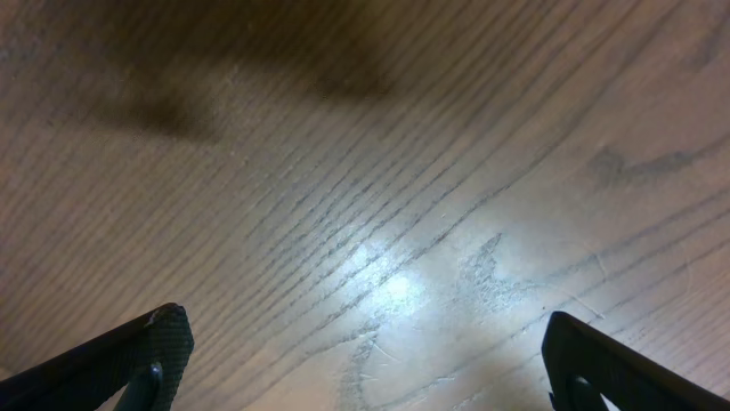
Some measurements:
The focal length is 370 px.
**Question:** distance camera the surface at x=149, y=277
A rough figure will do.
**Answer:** 16 cm, roughly.

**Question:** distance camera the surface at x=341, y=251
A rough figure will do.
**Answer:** 16 cm, roughly.

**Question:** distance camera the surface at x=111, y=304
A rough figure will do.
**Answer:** 17 cm, roughly.

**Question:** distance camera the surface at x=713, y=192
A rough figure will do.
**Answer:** 16 cm, roughly.

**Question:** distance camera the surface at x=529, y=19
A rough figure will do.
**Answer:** 13 cm, roughly.

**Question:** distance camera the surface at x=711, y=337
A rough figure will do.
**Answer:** 19 cm, roughly.

